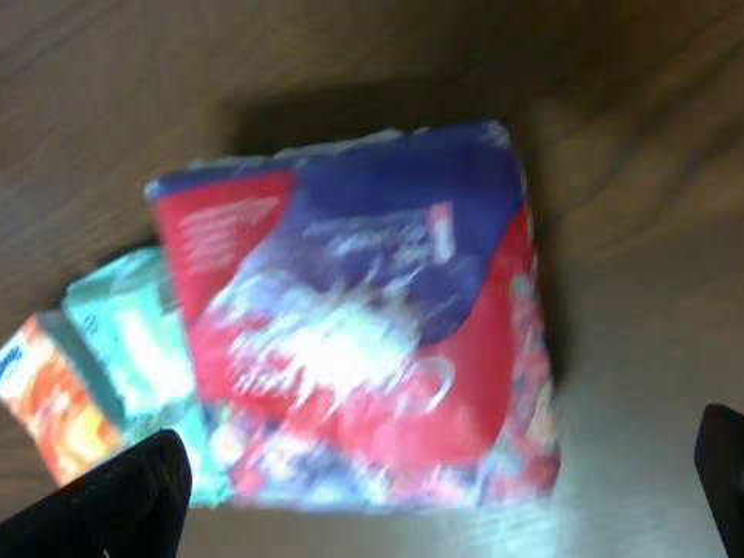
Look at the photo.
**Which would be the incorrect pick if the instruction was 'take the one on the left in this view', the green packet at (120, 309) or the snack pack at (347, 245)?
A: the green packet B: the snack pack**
B

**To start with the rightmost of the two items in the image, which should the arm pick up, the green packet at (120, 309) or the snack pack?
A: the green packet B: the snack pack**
B

